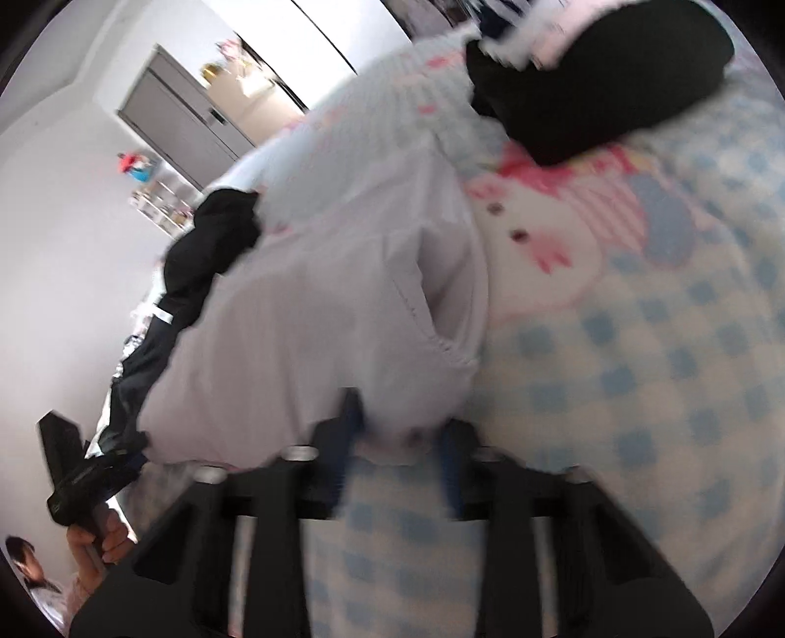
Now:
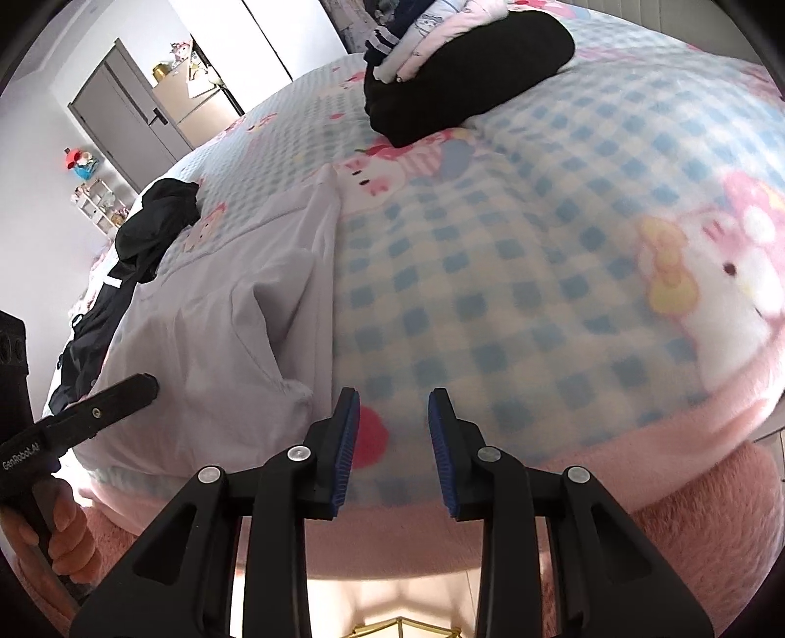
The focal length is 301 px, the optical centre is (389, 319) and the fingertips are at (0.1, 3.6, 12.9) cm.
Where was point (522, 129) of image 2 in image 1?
[739, 186]
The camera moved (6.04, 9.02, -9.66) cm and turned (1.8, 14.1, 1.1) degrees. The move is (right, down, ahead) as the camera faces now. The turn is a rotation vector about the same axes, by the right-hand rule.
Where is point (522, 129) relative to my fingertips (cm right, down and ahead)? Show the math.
Match in image 1: (739, 186)
Lens distortion: large, but it has little effect on this depth
Without the rotation = (739, 186) rotated by (-1.8, -14.1, -1.1) degrees = (597, 218)
Parallax in y = 218 - 129 = 89 px
Pixels from centre = 218 - 319 = -101 px
Depth = (focal length · move down - pixels from centre · move ahead) / parallax = (301 · 9.02 - (-101) · (-9.66)) / 89 = (2715.02 - 975.66) / 89 = 1739.36 / 89 = 19.5 cm
Right of the camera ≈ 10.9 cm
Down from the camera ≈ -15.7 cm
From the fingertips = (right, down, depth) - fingertips = (10.9, -15.7, 19.5) - (0.1, 3.6, 12.9) = (10.8, -19.3, 6.6) cm
Would the fingertips close on that exact spot? no
